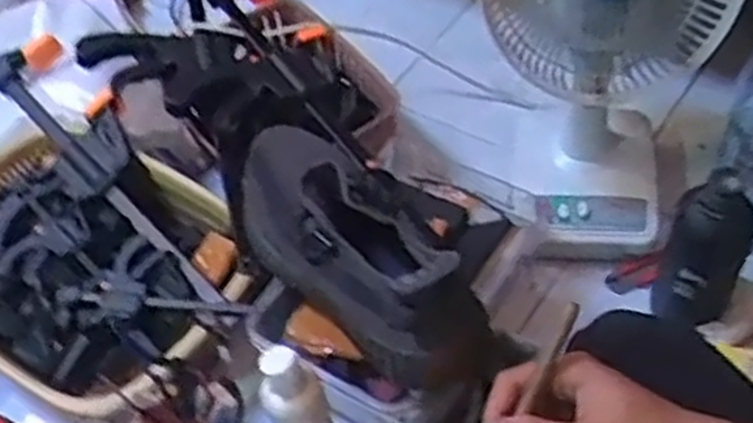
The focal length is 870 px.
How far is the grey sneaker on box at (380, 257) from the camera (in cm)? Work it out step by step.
Opposite edges: (247, 153), (481, 363)
True span ~ 25.6 cm
Span in pixels = sqrt((481 - 247)**2 + (363 - 153)**2) = 314 px
Distance from the camera = focal length * true span / span in pixels = 870 * 25.6 / 314 = 70.9 cm
